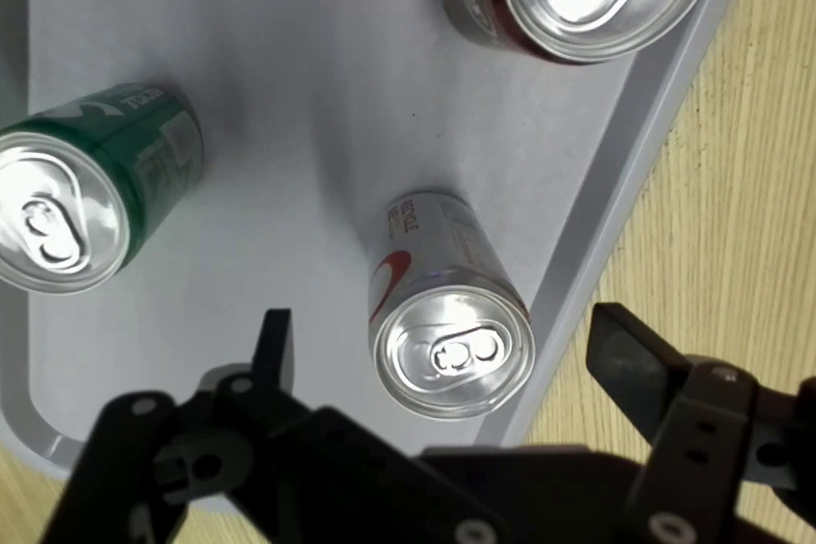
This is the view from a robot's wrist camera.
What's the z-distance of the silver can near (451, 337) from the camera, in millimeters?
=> 184mm
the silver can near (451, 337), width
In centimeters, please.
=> 5.2cm
